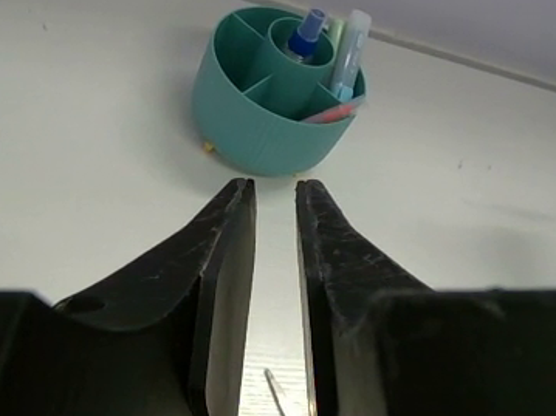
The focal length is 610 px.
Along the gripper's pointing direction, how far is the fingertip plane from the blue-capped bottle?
30.0 cm

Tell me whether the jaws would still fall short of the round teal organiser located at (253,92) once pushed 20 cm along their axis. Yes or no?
yes

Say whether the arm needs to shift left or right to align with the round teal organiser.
left

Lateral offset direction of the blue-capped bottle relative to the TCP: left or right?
right

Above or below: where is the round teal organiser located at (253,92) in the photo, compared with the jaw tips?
above

